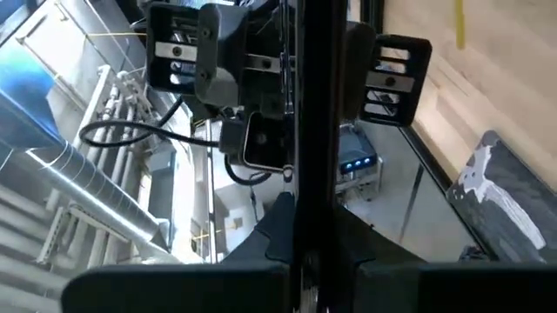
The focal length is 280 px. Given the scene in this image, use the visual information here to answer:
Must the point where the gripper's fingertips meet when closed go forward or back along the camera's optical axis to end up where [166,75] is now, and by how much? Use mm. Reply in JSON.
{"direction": "forward", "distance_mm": 87}

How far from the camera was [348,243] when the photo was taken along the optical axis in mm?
66

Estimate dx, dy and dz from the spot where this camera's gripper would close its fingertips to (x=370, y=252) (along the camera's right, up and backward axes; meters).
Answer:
(0.010, -0.002, 0.048)

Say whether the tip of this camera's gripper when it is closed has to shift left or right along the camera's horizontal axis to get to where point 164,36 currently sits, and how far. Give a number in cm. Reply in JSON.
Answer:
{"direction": "left", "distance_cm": 8.8}

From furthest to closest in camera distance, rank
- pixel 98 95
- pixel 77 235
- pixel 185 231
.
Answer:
pixel 185 231
pixel 98 95
pixel 77 235

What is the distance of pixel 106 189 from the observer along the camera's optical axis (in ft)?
8.373

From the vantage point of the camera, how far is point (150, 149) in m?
3.988

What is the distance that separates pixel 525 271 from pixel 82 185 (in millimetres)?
2831

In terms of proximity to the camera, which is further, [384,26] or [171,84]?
[384,26]

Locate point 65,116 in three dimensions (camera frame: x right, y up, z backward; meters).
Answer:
(-2.200, 0.436, -2.854)

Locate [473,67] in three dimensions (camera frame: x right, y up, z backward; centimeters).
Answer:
(24.8, 11.7, -35.8)

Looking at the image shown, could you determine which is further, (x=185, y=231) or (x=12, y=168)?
(x=185, y=231)

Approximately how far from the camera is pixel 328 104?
6.7 centimetres

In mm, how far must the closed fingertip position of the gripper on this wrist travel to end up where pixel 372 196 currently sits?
4426

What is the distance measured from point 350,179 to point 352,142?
54.7cm

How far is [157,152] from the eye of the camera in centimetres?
395.9

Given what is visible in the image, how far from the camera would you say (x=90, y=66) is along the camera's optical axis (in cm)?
326.6

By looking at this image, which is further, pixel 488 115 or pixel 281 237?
pixel 488 115

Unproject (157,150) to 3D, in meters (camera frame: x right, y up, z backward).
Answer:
(-1.732, 0.111, -3.965)

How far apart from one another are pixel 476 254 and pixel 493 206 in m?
0.114

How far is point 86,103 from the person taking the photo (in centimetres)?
312.1

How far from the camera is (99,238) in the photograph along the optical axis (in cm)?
284.4

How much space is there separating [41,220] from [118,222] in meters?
0.592

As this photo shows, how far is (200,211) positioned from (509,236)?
4075 millimetres

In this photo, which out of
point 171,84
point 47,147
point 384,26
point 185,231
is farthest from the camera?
point 185,231

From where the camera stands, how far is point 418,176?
267.6 cm

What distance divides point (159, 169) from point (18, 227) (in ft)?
5.963
